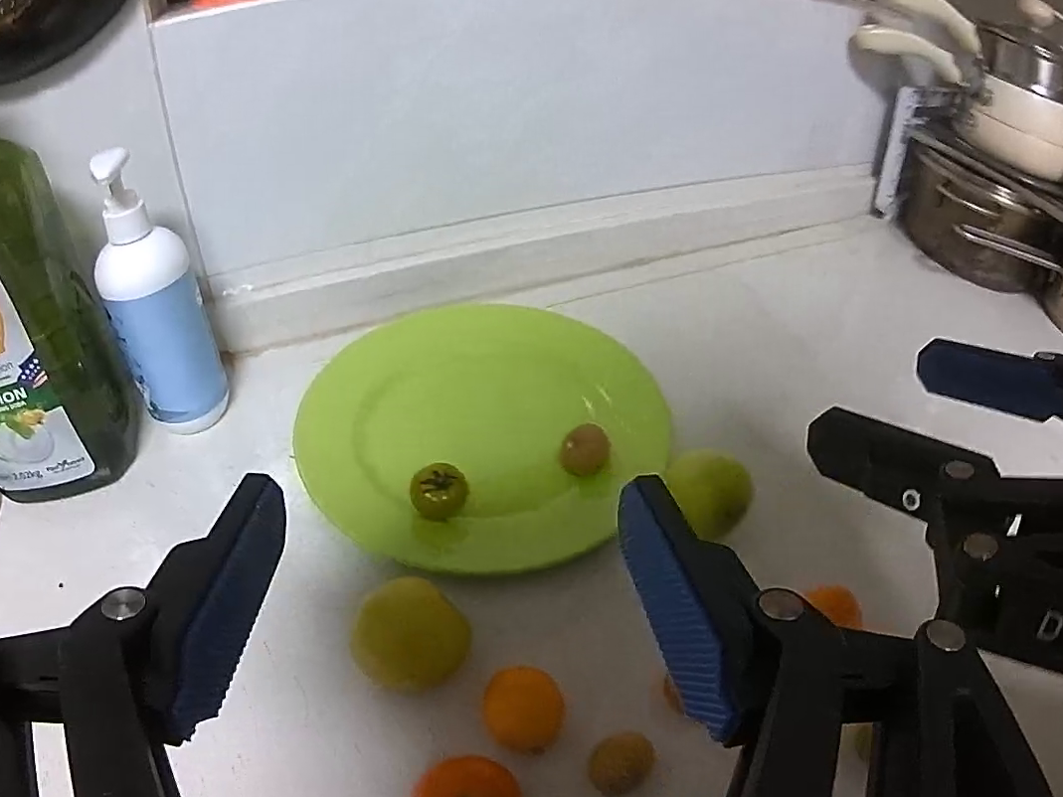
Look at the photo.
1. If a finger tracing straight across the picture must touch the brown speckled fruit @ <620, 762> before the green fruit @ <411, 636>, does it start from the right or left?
right
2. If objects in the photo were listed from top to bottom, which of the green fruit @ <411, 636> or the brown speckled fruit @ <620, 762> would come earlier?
the green fruit
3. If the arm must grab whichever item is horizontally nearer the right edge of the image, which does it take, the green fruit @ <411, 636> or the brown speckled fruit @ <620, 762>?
the brown speckled fruit
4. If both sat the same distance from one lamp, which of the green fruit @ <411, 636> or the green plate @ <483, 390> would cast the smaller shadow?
the green fruit
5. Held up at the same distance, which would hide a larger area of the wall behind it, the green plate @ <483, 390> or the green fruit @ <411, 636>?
the green plate
